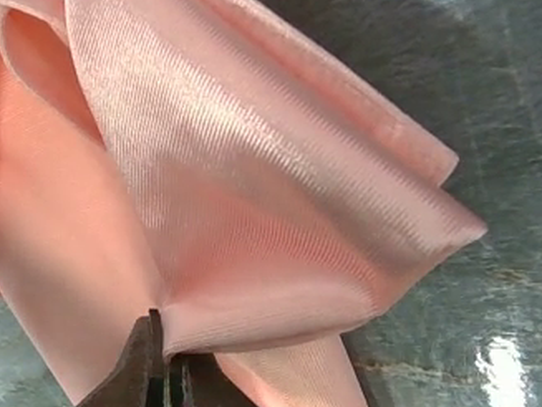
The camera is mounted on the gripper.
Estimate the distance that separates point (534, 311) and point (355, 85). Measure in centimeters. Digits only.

4.9

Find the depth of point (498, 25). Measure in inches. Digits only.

3.7

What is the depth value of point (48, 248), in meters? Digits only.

0.160

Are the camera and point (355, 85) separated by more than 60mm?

yes

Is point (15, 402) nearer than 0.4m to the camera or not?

yes

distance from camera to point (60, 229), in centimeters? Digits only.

15.6

